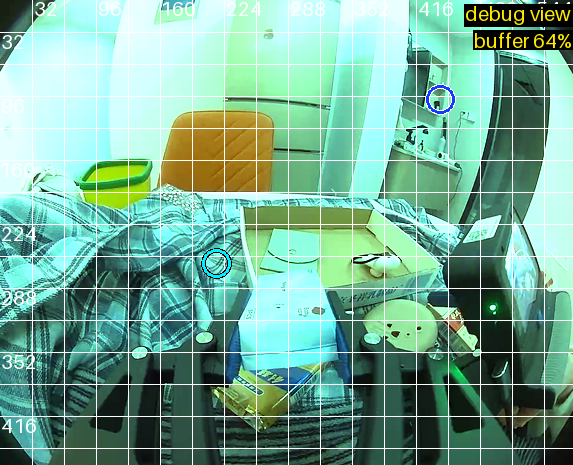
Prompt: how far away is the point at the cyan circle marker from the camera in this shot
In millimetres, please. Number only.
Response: 276

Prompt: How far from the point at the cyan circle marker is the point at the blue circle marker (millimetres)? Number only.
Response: 2348

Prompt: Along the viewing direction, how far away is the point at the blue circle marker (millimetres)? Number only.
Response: 1434

